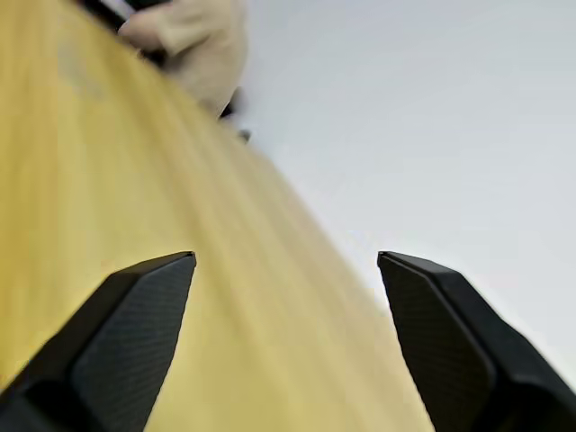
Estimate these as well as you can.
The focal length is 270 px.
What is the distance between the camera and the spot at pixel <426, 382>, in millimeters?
Approximately 72 millimeters

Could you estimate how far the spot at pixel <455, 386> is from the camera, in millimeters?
Approximately 60 millimeters

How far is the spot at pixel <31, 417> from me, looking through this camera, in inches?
Approximately 2 inches

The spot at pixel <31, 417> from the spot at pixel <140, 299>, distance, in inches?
Approximately 1 inch

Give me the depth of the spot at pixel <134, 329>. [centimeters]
Approximately 7 centimeters

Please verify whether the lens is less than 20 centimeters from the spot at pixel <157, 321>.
Yes

